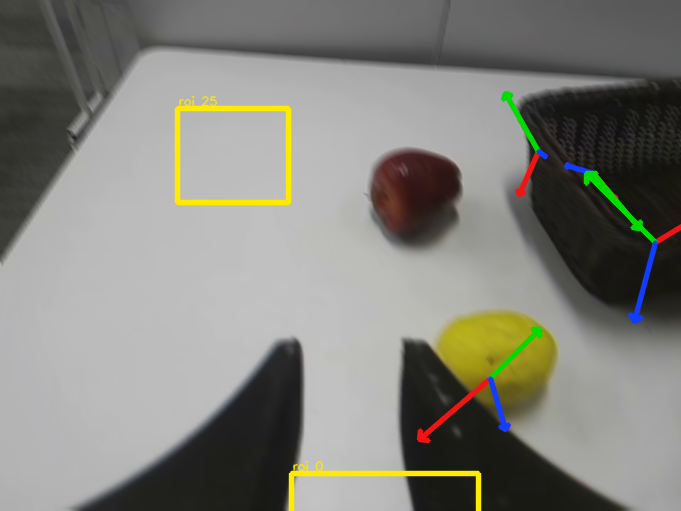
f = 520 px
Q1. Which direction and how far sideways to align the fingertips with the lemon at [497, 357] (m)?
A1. right: 0.095

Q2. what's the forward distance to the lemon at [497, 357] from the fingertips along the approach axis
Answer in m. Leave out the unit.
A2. 0.183

